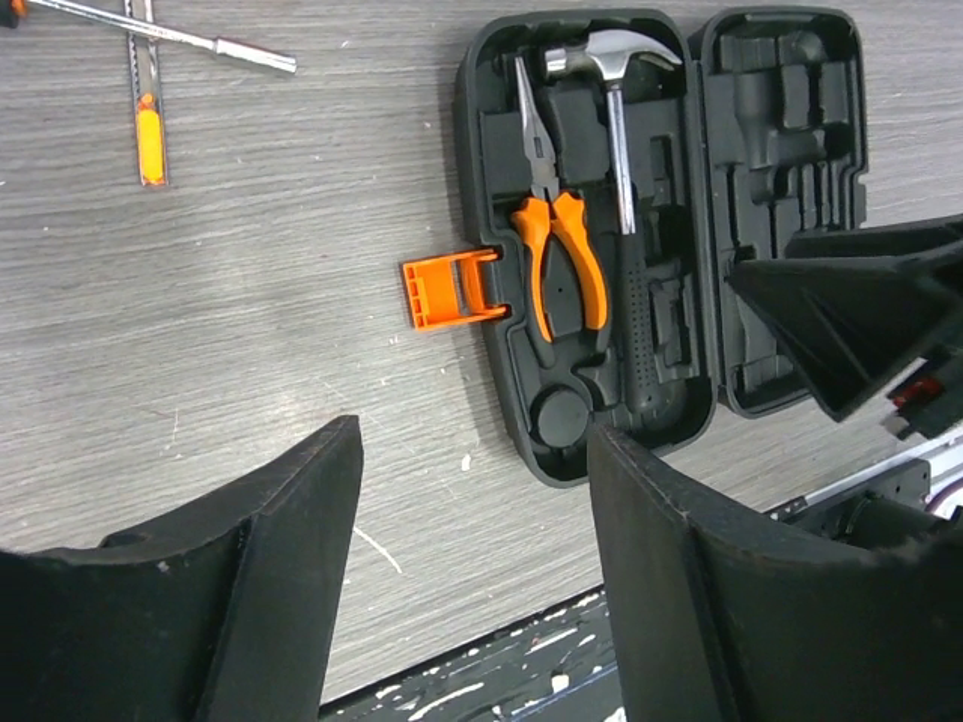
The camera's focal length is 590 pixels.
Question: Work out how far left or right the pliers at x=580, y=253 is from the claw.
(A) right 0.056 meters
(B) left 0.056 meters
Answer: A

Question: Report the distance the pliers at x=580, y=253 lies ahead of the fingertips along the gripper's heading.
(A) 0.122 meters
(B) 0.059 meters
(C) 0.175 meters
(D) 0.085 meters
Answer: C

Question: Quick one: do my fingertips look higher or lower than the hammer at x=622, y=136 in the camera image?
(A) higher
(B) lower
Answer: B

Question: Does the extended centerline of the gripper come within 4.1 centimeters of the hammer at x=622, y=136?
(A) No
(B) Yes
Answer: A

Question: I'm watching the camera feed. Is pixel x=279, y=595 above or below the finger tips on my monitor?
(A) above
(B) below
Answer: B

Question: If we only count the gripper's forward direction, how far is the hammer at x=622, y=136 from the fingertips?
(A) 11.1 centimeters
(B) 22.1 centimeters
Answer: B

